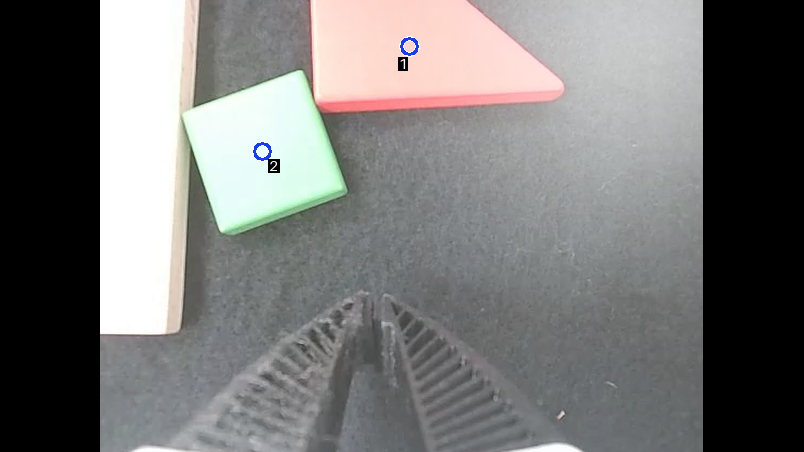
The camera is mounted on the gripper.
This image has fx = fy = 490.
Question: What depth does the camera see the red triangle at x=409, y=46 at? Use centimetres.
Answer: 14.8 cm

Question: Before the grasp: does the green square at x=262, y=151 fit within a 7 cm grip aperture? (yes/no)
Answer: yes

